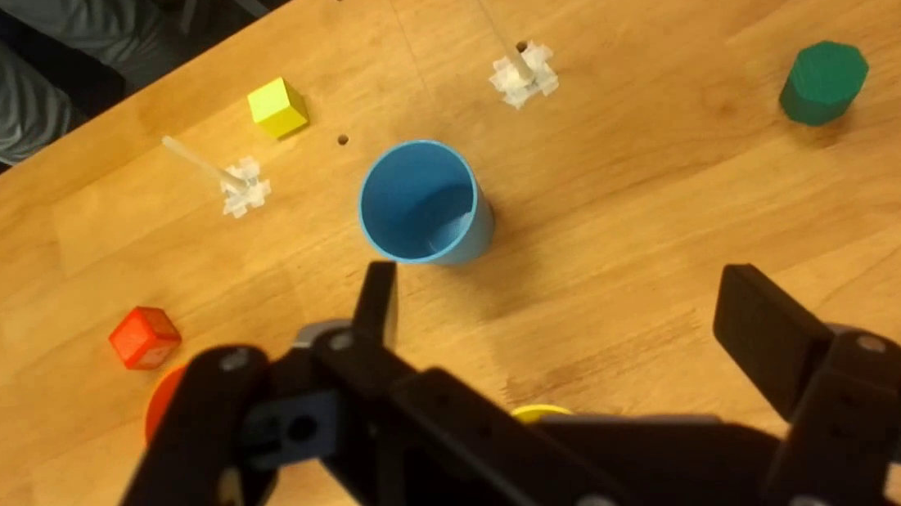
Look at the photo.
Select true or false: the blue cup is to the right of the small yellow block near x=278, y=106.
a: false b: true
b
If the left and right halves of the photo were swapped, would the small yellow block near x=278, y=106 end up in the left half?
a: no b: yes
a
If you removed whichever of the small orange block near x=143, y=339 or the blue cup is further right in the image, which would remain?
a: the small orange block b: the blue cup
a
